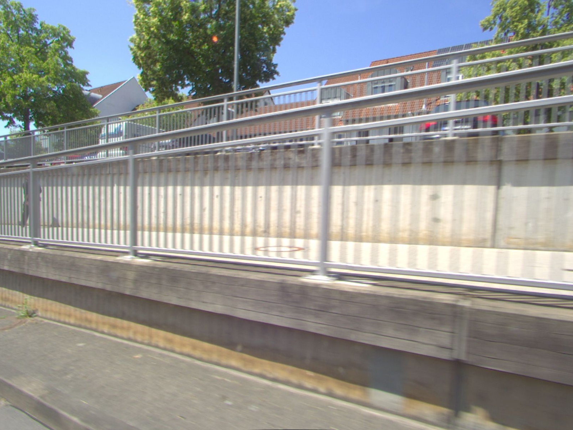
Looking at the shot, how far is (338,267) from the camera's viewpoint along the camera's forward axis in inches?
134

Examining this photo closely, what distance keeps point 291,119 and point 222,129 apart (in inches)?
28.2

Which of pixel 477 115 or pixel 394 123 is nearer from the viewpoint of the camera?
pixel 477 115

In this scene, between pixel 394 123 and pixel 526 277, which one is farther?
pixel 526 277

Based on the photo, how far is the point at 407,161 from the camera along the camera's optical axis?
573 centimetres

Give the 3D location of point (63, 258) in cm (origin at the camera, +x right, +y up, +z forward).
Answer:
(-283, -54, 450)

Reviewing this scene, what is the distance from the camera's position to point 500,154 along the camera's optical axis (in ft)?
16.4

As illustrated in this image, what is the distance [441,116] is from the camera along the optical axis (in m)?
2.21

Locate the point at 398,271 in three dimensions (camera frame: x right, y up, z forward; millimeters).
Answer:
(1035, -503, 3228)

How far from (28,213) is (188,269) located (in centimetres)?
365

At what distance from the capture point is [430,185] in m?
5.62

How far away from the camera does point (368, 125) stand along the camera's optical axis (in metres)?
2.46

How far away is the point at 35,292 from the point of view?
516 cm

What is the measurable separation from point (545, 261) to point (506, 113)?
2.89 meters

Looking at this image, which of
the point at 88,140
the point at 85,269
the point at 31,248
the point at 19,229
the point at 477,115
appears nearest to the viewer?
the point at 477,115

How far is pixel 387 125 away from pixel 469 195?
11.8ft

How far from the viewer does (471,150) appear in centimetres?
520

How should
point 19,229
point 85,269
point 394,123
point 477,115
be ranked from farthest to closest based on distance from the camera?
point 19,229, point 85,269, point 394,123, point 477,115

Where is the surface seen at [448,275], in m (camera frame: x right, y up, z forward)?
(1.42, -0.51, 3.04)

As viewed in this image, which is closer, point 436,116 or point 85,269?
point 436,116

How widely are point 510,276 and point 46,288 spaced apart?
18.6 ft

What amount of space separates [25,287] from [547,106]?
6.56 m

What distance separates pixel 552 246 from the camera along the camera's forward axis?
4.76 m
